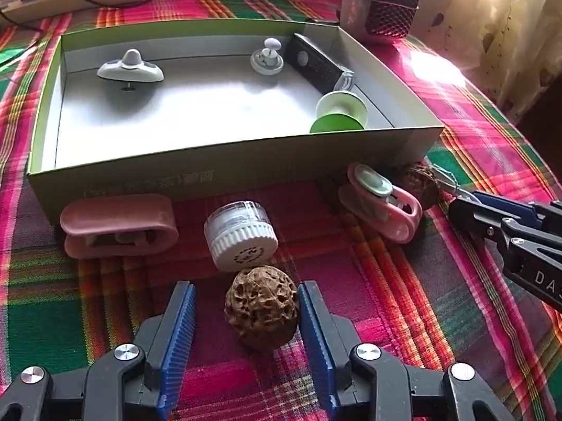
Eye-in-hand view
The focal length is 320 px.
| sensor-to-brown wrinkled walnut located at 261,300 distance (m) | 0.11 |
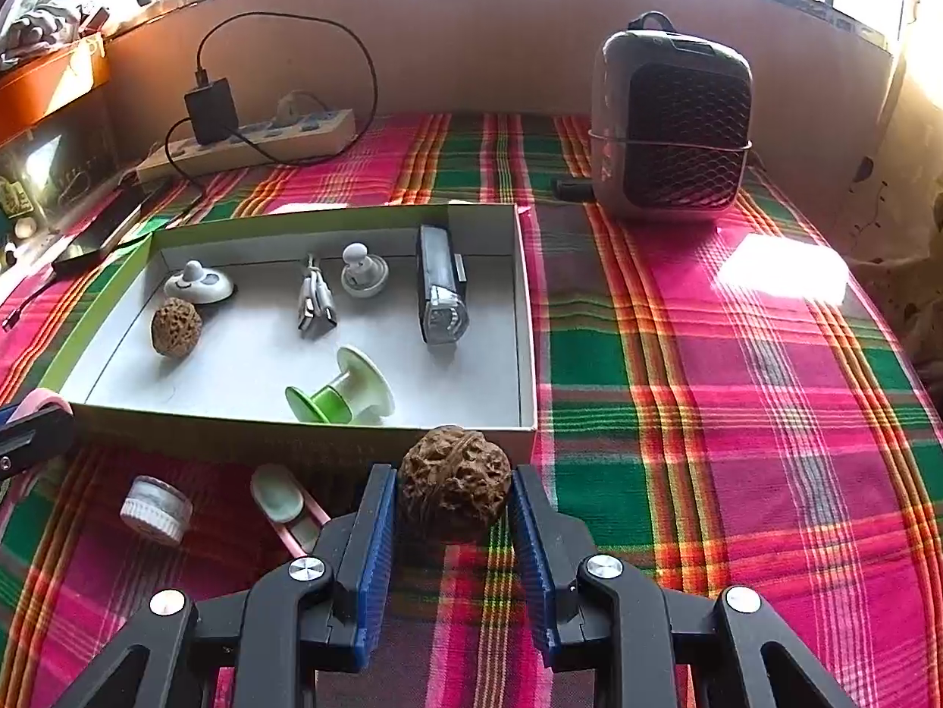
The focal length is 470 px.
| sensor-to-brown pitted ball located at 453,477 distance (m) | 0.11 |
